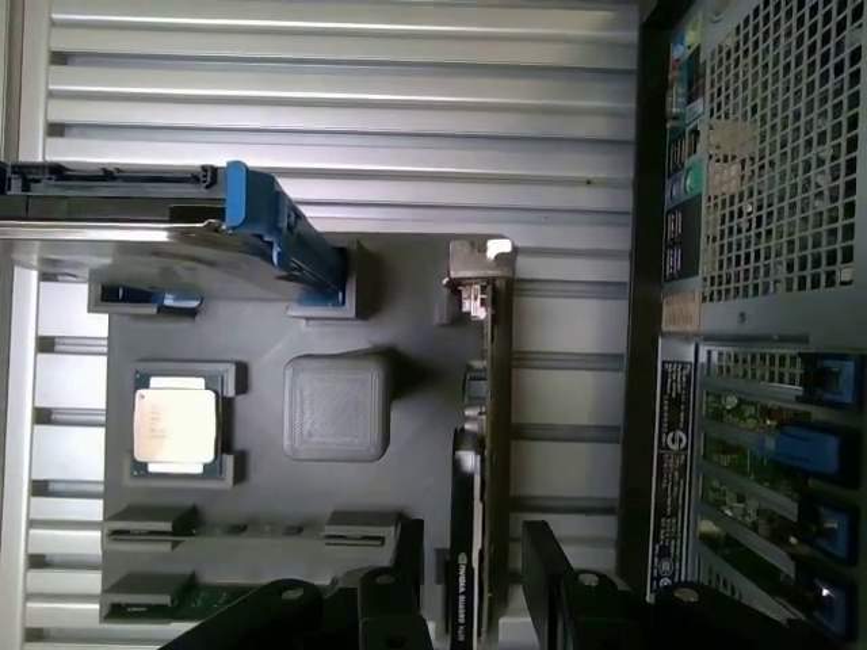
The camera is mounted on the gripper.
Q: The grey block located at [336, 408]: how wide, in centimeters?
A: ~2.9 centimeters
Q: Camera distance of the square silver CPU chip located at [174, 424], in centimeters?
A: ~27.2 centimeters
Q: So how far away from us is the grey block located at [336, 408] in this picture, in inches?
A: ~5.7 inches
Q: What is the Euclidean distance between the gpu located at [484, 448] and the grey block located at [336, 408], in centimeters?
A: ~8.9 centimeters
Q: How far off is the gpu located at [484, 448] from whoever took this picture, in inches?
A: ~8.5 inches
